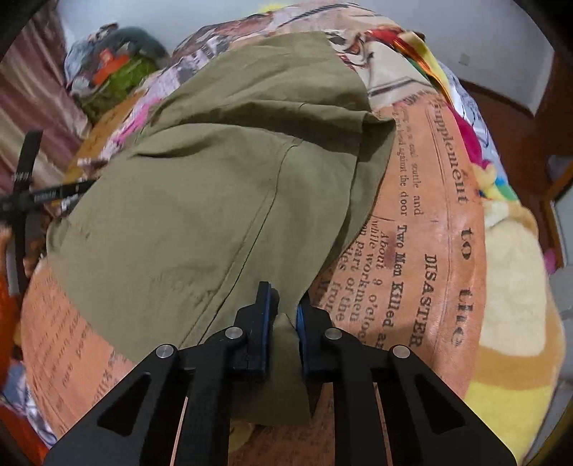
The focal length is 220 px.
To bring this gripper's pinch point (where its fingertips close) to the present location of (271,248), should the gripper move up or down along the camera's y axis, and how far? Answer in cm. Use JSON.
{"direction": "up", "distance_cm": 3.0}

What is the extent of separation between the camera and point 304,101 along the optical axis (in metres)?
0.19

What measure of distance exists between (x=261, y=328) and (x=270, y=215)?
0.277 ft

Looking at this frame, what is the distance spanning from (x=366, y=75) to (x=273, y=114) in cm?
17.0

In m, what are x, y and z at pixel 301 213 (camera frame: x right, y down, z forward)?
(0.014, -0.017, 0.149)

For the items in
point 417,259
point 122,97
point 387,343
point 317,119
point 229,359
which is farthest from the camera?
point 122,97

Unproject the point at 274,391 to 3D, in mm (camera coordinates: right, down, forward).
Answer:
(-3, 69, 83)

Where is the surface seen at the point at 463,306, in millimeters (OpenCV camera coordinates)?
(117, 44, 100)

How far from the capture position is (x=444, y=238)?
0.13 m

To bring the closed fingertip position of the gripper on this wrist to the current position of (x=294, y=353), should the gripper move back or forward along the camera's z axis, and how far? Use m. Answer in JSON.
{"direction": "back", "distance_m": 0.042}

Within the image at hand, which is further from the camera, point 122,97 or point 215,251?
point 122,97

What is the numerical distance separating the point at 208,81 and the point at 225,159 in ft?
0.51

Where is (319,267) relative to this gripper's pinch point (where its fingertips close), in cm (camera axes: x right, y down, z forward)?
(2.3, -1.9, 0.1)

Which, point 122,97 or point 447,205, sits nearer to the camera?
point 447,205

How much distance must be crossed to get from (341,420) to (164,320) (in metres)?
0.13

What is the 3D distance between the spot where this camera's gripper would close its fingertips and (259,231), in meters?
0.05

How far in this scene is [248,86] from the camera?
0.21 metres

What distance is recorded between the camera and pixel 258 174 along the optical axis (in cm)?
16.8

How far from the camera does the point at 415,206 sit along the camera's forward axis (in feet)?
0.49

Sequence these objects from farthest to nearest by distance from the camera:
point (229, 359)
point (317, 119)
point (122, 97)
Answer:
point (122, 97) > point (317, 119) > point (229, 359)

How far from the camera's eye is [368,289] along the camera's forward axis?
0.13 meters

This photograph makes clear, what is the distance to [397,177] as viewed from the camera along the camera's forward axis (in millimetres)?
172

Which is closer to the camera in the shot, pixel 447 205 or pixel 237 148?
pixel 447 205

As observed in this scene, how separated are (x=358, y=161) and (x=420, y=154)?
64mm

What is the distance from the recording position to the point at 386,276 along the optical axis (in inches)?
5.11

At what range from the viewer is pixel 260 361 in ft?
0.23

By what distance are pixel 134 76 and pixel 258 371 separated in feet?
5.98
